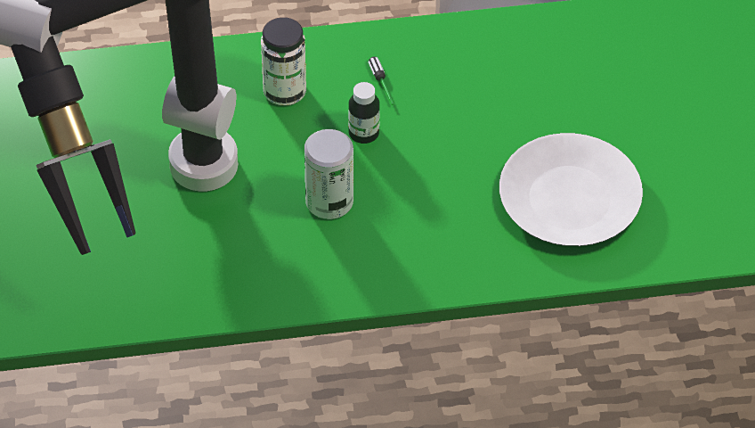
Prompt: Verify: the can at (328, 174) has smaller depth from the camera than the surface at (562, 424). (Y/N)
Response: Y

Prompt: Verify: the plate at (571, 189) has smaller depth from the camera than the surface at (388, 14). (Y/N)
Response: Y

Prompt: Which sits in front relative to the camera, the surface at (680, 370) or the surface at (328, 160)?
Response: surface at (328, 160)

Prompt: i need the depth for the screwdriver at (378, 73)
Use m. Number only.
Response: 3.53

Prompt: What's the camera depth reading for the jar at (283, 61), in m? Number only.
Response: 3.43

